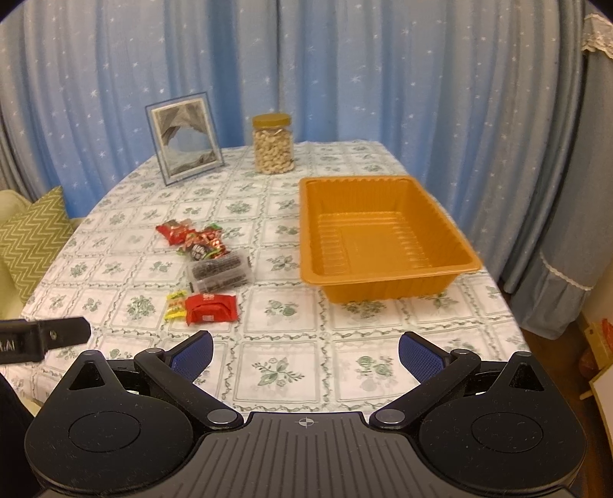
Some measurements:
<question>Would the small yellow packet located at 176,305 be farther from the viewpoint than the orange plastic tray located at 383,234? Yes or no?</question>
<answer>no</answer>
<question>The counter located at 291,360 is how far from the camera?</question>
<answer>around 29.2cm</answer>
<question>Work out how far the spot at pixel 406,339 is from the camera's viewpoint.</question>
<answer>around 11.8cm</answer>
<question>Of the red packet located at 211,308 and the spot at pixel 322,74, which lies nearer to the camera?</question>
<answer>the red packet located at 211,308</answer>
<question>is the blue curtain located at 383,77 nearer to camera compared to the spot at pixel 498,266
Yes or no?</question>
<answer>yes</answer>
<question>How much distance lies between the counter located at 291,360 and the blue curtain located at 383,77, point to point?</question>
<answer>around 88.4cm</answer>
